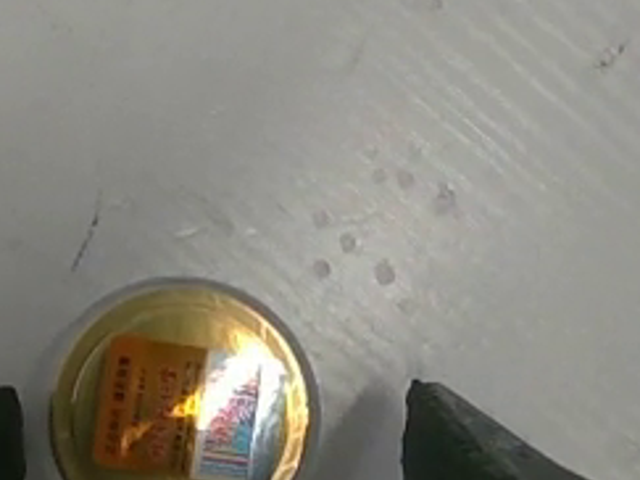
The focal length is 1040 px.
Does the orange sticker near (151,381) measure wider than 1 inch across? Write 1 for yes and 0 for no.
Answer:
0
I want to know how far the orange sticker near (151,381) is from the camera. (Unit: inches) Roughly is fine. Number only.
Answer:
6
